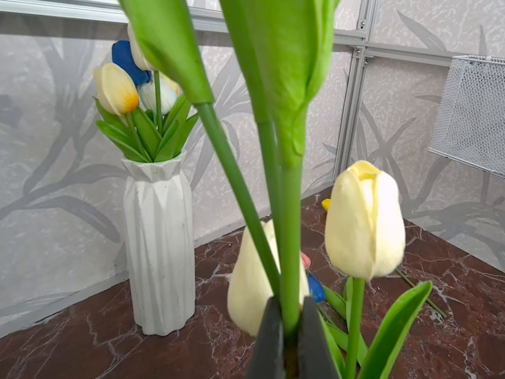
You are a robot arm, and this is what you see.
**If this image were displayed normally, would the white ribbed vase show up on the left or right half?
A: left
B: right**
A: left

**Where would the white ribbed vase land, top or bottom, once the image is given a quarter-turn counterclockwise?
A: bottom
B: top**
A: bottom

